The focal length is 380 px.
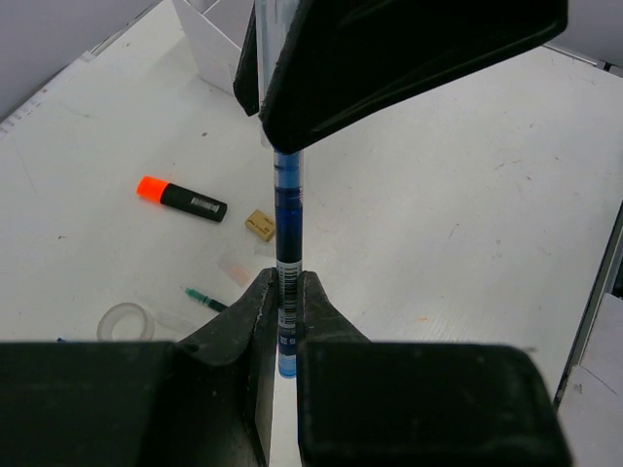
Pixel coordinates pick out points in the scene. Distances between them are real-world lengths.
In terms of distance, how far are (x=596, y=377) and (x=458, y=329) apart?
0.138m

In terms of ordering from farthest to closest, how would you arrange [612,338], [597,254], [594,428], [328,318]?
[597,254]
[612,338]
[594,428]
[328,318]

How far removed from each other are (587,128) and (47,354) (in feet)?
2.048

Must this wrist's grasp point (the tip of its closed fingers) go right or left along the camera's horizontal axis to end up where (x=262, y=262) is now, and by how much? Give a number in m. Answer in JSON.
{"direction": "left", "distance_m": 0.041}

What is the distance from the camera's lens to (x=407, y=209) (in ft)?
1.467

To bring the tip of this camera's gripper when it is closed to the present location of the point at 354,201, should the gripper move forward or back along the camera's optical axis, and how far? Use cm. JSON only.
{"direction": "forward", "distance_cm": 30.2}

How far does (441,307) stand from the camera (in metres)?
0.402

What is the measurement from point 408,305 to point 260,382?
13.67 inches

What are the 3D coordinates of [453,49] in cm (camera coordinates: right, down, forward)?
(3.8, -4.8, 9.8)

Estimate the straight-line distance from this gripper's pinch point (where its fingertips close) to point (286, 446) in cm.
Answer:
26.8

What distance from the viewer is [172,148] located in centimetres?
48.0

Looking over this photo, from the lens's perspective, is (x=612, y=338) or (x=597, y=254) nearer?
(x=612, y=338)

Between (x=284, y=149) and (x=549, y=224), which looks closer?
(x=284, y=149)

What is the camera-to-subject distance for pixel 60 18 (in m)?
0.518

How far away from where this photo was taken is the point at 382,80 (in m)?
0.102

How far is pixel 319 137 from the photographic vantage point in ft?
0.351

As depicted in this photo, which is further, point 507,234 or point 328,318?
point 507,234

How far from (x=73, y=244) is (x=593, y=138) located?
2.136ft

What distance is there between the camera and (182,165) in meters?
0.470

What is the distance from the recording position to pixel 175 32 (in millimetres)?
562

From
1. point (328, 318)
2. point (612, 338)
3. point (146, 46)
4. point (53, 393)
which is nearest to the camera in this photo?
point (53, 393)

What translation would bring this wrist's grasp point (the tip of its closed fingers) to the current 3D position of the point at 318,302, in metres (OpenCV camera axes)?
(0.009, 0.002, -0.041)

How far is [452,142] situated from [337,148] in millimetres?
147

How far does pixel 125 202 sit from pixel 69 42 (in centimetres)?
28.7

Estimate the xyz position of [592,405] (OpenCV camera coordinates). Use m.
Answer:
(0.277, 0.162, 0.363)

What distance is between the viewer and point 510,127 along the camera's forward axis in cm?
49.4

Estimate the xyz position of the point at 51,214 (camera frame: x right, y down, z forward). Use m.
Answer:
(-0.296, -0.026, 0.443)
